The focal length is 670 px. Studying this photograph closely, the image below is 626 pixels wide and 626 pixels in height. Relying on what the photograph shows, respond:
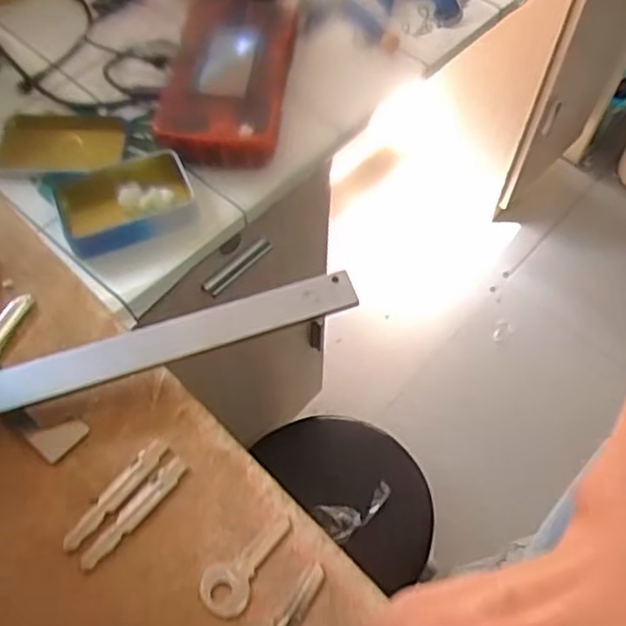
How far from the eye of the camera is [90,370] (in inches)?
10.87

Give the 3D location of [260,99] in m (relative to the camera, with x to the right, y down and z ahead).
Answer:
(-0.043, -0.176, 0.562)

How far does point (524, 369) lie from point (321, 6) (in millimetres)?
849

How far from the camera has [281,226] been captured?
0.75 meters

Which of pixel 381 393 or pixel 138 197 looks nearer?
pixel 138 197

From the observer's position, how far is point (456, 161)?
1358 mm

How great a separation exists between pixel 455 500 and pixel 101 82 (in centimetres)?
86.5

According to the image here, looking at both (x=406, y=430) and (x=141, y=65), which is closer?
(x=141, y=65)

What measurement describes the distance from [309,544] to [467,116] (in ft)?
3.83

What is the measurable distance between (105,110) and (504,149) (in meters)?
0.94

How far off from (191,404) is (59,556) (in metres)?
0.07

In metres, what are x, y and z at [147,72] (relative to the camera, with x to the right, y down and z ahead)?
(-0.144, -0.211, 0.602)

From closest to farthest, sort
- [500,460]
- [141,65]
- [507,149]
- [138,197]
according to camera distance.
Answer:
[138,197] < [141,65] < [500,460] < [507,149]

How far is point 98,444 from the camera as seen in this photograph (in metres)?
0.28

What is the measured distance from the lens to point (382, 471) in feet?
3.03

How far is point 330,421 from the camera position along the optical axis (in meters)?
0.94

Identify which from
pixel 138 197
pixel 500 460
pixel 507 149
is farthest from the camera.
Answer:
pixel 507 149

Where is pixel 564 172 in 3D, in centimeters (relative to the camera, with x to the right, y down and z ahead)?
(55.1, -30.7, 145.8)

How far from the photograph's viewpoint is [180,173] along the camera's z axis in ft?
1.78

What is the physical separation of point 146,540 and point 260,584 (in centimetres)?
4.7

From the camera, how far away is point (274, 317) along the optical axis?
0.29 meters

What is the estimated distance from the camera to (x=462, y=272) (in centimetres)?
147.0

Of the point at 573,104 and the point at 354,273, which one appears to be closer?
the point at 573,104
